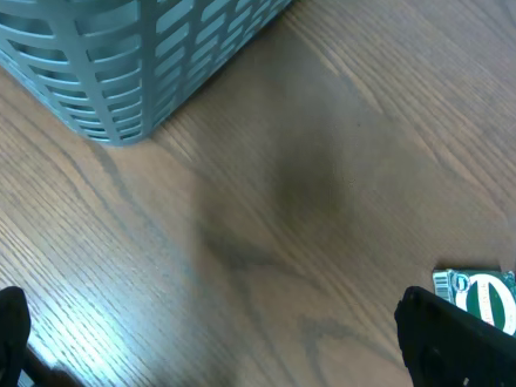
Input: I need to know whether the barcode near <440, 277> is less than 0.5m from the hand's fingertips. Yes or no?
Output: Yes.
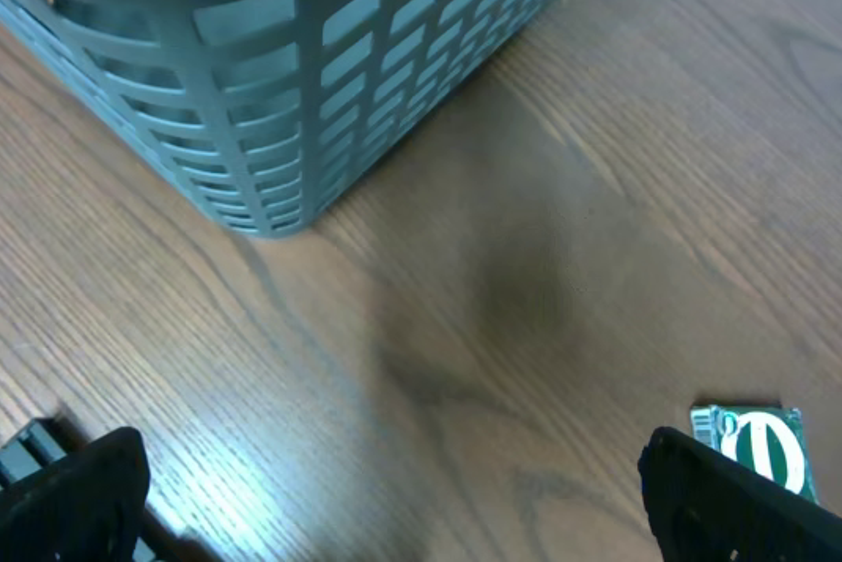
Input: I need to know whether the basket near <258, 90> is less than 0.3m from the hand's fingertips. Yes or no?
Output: Yes.
